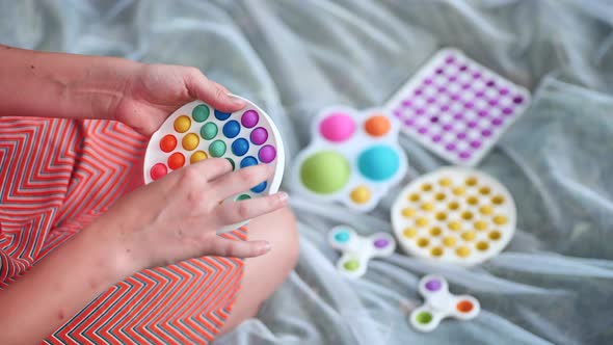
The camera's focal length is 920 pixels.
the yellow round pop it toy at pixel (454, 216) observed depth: 96.9 cm
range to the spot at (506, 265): 91.1 cm
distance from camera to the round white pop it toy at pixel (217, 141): 79.2 cm
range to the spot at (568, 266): 88.1 cm
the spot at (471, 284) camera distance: 90.7 cm
